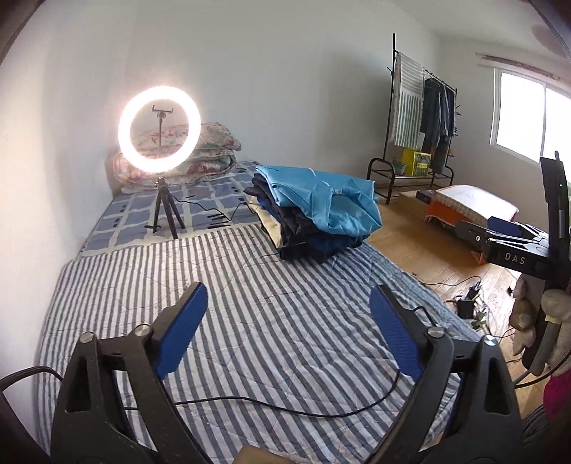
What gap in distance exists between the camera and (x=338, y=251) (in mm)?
650

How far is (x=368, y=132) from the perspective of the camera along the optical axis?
7.408 feet

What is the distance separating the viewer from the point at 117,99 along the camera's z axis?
1044 millimetres

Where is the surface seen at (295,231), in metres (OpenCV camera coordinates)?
(0.022, 0.011, 0.508)

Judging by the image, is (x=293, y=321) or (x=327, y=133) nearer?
(x=293, y=321)

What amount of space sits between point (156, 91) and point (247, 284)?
24.67 inches

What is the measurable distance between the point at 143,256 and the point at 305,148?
5.999 ft

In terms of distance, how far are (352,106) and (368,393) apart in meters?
2.41

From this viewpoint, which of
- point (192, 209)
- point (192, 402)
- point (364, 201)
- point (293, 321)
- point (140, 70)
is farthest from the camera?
point (140, 70)

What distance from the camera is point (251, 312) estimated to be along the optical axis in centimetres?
45.1

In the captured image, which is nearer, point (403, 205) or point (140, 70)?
point (140, 70)

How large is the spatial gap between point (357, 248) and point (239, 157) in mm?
1484

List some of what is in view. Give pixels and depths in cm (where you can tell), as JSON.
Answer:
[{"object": "folded light-blue garment", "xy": [321, 200], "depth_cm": 50.6}, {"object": "tripod", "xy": [160, 143]}, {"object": "striped mattress", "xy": [249, 321], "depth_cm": 42.8}]

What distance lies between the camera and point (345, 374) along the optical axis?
1.047 feet

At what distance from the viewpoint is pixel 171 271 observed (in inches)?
21.09

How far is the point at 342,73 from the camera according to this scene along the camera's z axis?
1785mm

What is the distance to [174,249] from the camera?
62.4 centimetres

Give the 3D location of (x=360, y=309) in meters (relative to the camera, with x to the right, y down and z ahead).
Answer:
(0.170, 0.188, 0.457)
